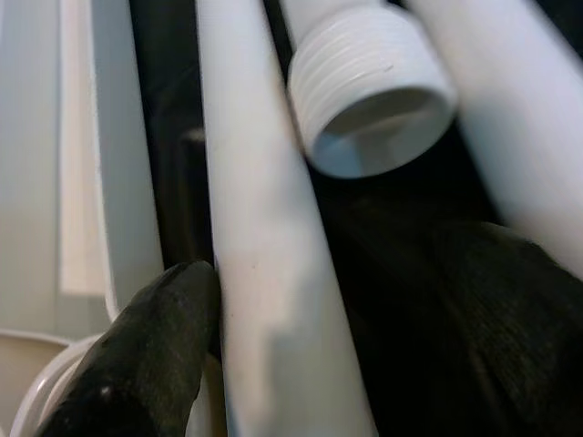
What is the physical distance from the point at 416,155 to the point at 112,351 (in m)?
0.096

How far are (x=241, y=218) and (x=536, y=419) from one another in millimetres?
79

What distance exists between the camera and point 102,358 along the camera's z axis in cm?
6.1

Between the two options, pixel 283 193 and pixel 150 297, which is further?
pixel 283 193

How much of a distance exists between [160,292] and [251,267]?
0.087 feet

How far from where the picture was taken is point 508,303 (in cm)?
7.1

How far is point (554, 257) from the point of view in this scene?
0.089 meters

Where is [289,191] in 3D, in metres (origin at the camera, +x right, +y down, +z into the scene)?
(-0.001, -0.006, 0.105)

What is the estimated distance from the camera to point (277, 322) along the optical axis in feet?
0.290

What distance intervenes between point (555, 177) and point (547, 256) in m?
0.023

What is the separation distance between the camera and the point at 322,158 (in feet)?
0.378

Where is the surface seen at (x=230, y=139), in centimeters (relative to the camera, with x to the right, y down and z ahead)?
(-1.9, -2.3, 11.7)

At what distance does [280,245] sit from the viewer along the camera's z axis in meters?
0.097

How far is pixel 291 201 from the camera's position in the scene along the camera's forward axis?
0.104 meters

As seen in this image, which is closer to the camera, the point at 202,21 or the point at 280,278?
the point at 280,278

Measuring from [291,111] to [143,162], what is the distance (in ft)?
0.210

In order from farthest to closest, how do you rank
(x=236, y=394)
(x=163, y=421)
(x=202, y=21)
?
(x=202, y=21) > (x=236, y=394) > (x=163, y=421)

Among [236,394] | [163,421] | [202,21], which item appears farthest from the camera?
[202,21]

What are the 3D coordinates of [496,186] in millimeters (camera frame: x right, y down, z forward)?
(56, -7, 101)

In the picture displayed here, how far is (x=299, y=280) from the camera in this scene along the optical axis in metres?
0.092

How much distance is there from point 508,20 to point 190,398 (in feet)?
0.409

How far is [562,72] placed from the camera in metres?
0.091

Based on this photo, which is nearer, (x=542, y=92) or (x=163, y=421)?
(x=163, y=421)
